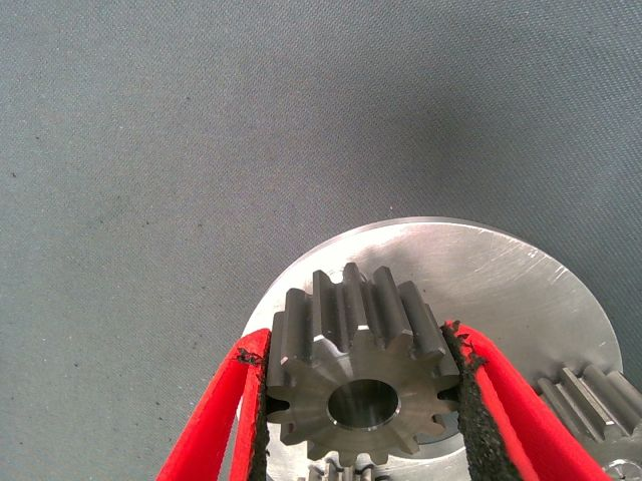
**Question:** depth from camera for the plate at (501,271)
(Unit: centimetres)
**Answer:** 12.5 centimetres

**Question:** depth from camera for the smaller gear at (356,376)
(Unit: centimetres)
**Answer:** 7.9 centimetres

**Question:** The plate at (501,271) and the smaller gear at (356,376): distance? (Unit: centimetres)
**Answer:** 7.1 centimetres

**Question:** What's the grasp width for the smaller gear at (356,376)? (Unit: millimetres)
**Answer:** 39 millimetres

